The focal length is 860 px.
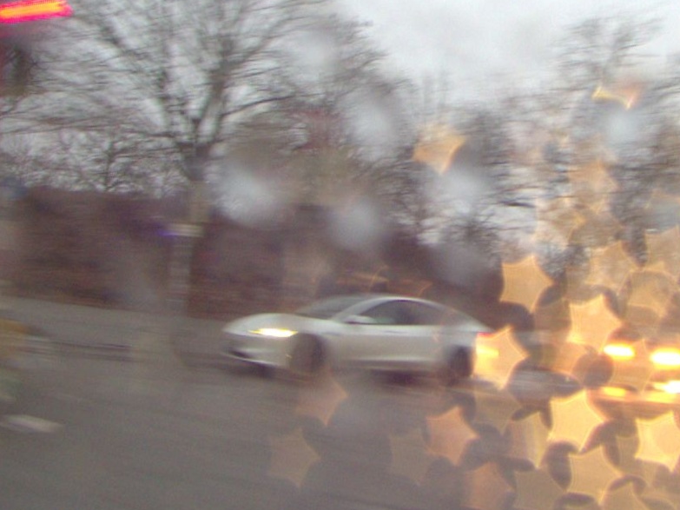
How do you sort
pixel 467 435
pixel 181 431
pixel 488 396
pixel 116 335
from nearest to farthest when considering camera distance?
pixel 181 431 → pixel 467 435 → pixel 488 396 → pixel 116 335

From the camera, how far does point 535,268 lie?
64060mm

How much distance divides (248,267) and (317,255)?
524cm

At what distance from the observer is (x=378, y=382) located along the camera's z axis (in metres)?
14.2

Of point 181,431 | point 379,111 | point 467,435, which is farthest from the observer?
point 379,111

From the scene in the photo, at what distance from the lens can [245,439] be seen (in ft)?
26.6

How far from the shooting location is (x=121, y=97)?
28.2 m

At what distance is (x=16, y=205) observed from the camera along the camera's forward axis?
28138 mm

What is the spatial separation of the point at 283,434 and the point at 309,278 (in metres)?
20.9

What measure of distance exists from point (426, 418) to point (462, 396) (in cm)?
304

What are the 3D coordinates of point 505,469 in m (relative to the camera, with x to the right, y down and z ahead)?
(1.56, 1.94, 7.81)

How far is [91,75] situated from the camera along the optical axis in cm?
2378

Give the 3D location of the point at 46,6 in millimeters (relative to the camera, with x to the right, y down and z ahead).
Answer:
(-1543, -1268, 4992)

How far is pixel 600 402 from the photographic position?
539 inches

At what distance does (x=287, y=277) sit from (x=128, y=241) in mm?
4920

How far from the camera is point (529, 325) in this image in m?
52.2

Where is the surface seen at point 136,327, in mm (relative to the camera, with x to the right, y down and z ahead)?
(-4458, 1601, 19997)

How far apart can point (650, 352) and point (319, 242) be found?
44.5 ft

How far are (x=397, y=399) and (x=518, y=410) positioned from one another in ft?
5.67

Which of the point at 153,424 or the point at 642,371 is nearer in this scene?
the point at 153,424

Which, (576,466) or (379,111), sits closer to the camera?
(576,466)

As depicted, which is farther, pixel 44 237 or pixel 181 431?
pixel 44 237

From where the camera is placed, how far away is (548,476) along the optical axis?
7.73 meters
